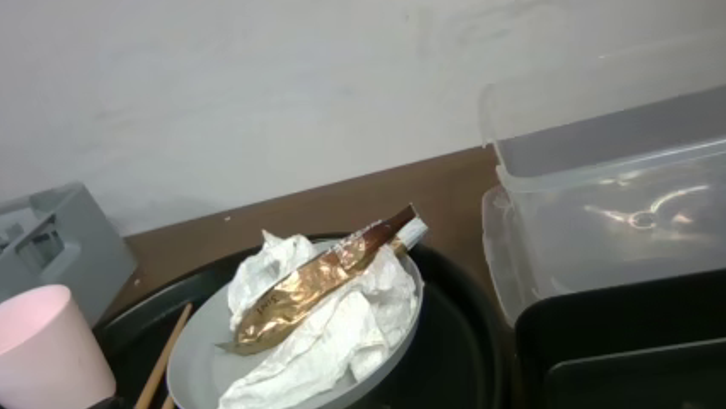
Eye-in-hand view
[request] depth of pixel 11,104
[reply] about 63.4 centimeters
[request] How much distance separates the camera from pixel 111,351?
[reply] about 45.9 centimeters
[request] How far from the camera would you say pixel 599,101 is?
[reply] about 46.2 centimeters
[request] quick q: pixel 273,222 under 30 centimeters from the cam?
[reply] no
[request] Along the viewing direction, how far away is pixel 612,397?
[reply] about 27.7 centimeters
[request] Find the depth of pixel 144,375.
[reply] about 42.2 centimeters
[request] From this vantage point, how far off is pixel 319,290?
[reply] about 39.7 centimeters
